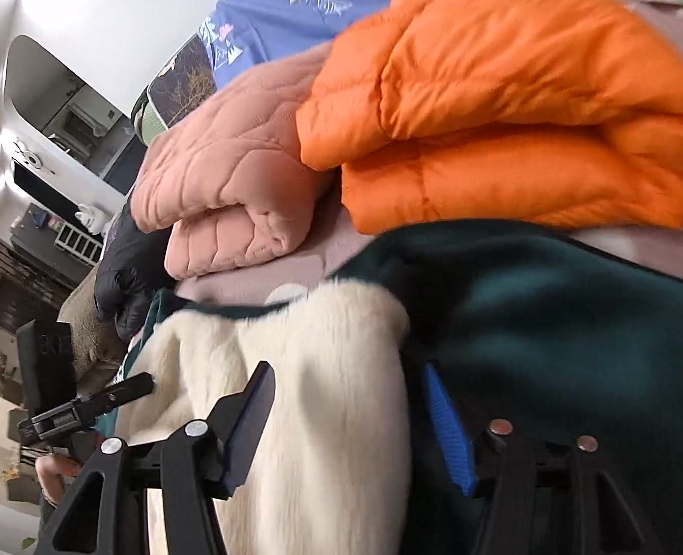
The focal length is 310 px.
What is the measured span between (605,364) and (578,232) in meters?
0.063

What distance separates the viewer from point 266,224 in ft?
0.731

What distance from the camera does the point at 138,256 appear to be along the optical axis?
35.1 cm

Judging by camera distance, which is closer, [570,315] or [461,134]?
[570,315]

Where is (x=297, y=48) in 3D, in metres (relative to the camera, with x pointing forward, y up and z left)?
(0.787, 0.722, 0.143)

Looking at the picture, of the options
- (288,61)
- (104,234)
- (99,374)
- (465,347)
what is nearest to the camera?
(465,347)

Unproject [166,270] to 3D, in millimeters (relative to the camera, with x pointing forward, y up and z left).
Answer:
(370, 11, 232)

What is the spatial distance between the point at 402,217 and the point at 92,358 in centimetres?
61.6

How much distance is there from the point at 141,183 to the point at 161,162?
3.5 cm

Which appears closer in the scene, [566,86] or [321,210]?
[566,86]

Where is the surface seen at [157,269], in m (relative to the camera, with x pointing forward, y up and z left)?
(0.362, 0.012, 0.242)

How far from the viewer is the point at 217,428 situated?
0.073 m

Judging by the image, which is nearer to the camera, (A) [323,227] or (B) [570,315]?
(B) [570,315]

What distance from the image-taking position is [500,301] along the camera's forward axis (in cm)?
11.7

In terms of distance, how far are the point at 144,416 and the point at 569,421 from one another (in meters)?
0.281

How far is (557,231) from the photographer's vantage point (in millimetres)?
117

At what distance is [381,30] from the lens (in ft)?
0.419

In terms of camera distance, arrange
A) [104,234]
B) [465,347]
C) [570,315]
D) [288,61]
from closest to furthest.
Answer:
[570,315]
[465,347]
[288,61]
[104,234]

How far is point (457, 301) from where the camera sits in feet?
0.434

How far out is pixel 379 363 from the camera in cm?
11.2

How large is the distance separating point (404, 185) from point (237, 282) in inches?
7.01

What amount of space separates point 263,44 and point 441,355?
1105 mm

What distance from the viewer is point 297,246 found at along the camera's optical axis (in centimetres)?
23.8
